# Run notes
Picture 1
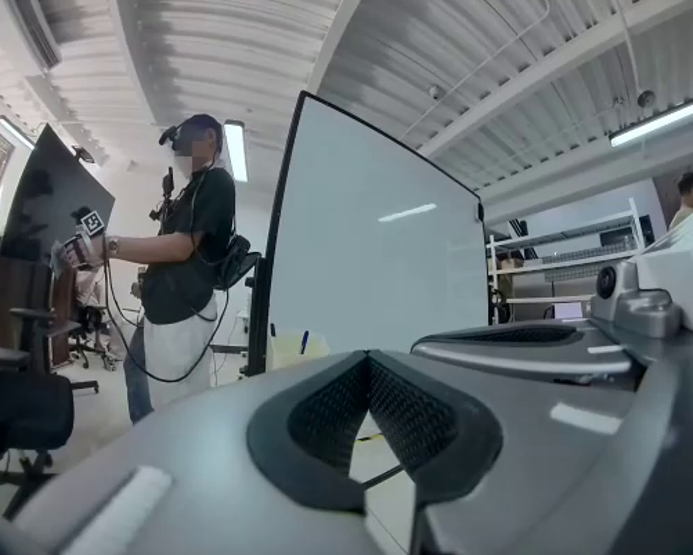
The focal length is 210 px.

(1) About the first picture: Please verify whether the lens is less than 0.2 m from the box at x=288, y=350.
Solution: nope
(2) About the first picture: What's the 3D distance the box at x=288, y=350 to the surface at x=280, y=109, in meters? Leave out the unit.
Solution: 2.40
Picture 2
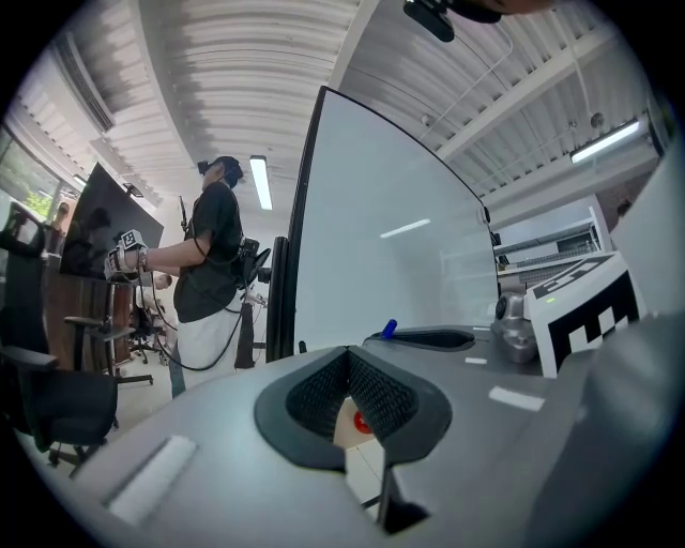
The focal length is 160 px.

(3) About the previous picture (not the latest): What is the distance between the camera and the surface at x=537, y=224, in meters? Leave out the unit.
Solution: 4.42
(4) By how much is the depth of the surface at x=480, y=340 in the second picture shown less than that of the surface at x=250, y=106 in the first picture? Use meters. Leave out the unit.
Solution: 1.59
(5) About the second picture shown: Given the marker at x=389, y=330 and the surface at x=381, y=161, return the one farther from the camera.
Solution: surface at x=381, y=161
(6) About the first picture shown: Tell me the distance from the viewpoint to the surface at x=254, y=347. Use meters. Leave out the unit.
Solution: 0.43
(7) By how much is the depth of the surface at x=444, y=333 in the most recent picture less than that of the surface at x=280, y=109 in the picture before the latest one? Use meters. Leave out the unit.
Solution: 1.63
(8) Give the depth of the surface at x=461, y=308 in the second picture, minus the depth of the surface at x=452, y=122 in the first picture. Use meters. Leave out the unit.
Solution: -1.21
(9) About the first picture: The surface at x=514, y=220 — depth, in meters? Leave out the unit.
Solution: 4.55
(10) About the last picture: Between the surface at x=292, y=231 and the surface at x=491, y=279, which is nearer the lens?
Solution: surface at x=292, y=231
